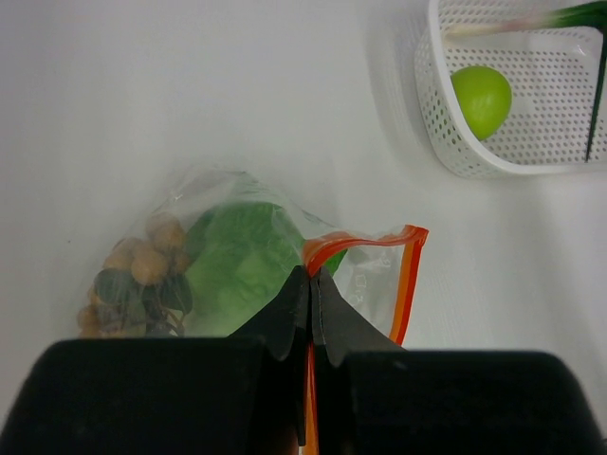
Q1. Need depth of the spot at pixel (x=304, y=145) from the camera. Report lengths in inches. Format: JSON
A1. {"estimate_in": 15.9}

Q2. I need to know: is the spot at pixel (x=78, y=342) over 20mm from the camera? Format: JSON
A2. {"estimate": true}

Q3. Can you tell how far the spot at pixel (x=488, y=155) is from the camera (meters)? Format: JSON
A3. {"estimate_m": 0.352}

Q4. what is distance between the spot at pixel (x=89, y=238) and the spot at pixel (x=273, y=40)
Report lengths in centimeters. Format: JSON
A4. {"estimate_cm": 29.1}

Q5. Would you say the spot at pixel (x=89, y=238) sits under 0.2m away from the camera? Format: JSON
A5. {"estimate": false}

